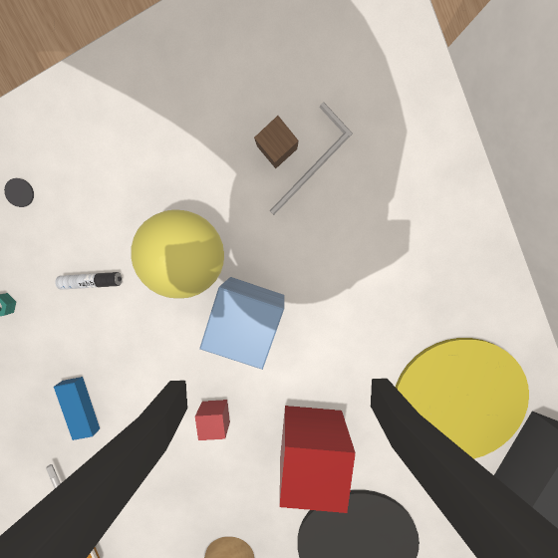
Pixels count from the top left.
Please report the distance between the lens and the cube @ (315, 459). Measured from the camera, the cube @ (315, 459) is 19.3 centimetres away.
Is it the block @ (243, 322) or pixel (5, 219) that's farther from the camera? Of the pair the block @ (243, 322) and pixel (5, 219), the one farther out is pixel (5, 219).
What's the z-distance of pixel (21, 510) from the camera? Pixel (21, 510) has a depth from the camera of 25.8 centimetres.
